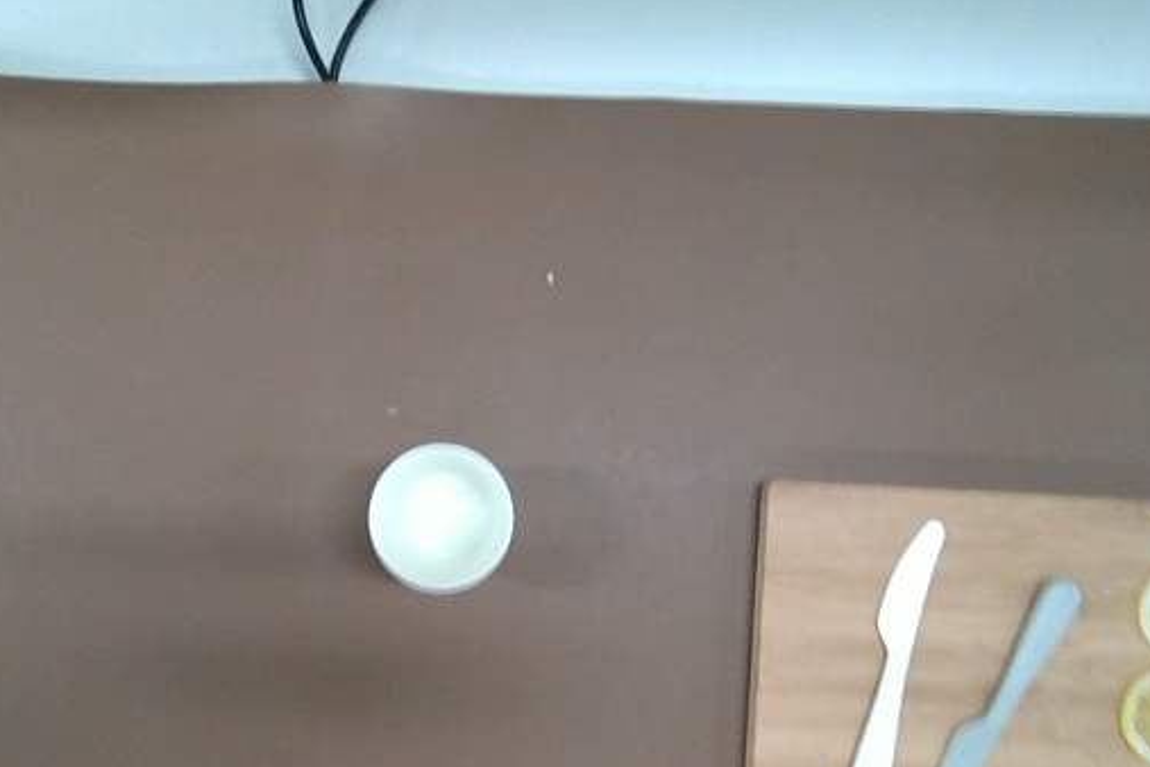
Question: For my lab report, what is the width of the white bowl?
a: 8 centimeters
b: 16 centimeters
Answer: a: 8 centimeters

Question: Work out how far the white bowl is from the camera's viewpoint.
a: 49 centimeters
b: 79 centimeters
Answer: a: 49 centimeters

